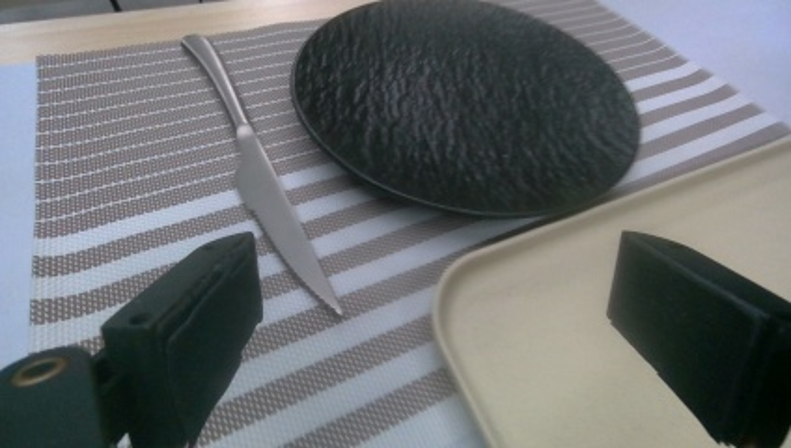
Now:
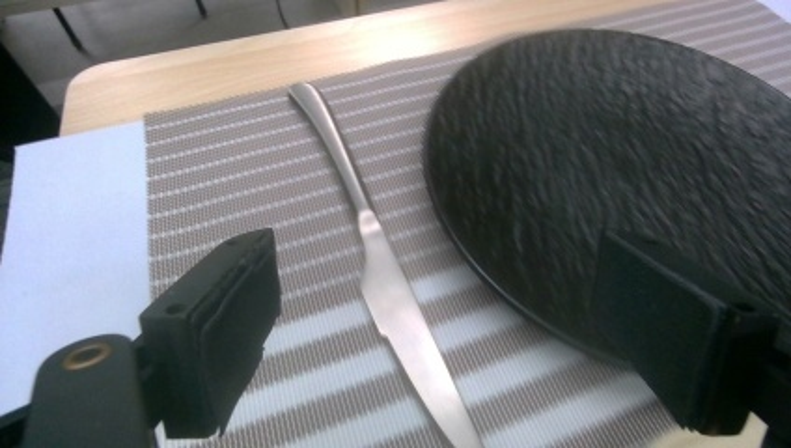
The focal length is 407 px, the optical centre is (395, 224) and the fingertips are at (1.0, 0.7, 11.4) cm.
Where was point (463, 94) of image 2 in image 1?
[332, 37]
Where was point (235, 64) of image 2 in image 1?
[137, 28]
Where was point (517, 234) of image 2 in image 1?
[368, 133]
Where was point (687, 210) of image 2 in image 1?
[509, 122]
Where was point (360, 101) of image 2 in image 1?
[247, 52]
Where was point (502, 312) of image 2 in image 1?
[362, 192]
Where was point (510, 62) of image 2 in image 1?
[374, 17]
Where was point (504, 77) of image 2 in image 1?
[369, 28]
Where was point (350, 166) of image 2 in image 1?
[234, 97]
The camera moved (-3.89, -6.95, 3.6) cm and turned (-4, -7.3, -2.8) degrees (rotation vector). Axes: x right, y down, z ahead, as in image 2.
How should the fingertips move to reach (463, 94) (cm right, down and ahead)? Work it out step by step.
Same point in image 1: (332, 37)
Lens distortion: small
Corrected for the turn = (332, 37) rotated by (4, 7.3, 2.8) degrees = (393, 2)
Parallax in y = 2 − 94 = -92 px
Pixels from centre = 2 − 224 = -222 px
Depth = (focal length × move down − pixels from centre × move ahead) ÷ parallax = (407 × (-6.95) − (-222) × 3.6) ÷ (-92) = (-2828.65 − (-799.2)) ÷ (-92) = -2029.45 ÷ (-92) = 22.1 cm
Right of the camera = (x − centre x) × depth ÷ focal length = (463 − 395) × 22.1 ÷ 407 = 3.7 cm
Down from the camera = (y − centre y) × depth ÷ focal length = (94 − 224) × 22.1 ÷ 407 = -7.1 cm
Offset = (right, down, depth) − fingertips = (3.7, -7.1, 22.1) − (1.0, 0.7, 11.4) = (2.7, -7.8, 10.7) cm
Is that point where the fingertips would close? no
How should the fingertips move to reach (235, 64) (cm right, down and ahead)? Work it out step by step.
Same point in image 1: (137, 28)
Lens distortion: small
Corrected for the turn = (137, 28) rotated by (4, 7.3, 2.8) degrees = (207, -4)
Parallax in y = -4 − 64 = -68 px
Pixels from centre = -4 − 224 = -228 px
Depth = (focal length × move down − pixels from centre × move ahead) ÷ parallax = (407 × (-6.95) − (-228) × 3.6) ÷ (-68) = (-2828.65 − (-820.8)) ÷ (-68) = -2007.85 ÷ (-68) = 29.5 cm
Right of the camera = (x − centre x) × depth ÷ focal length = (235 − 395) × 29.5 ÷ 407 = -11.6 cm
Down from the camera = (y − centre y) × depth ÷ focal length = (64 − 224) × 29.5 ÷ 407 = -11.6 cm
Offset = (right, down, depth) − fingertips = (-11.6, -11.6, 29.5) − (1.0, 0.7, 11.4) = (-12.6, -12.3, 18.1) cm
Is that point where the fingertips would close? no
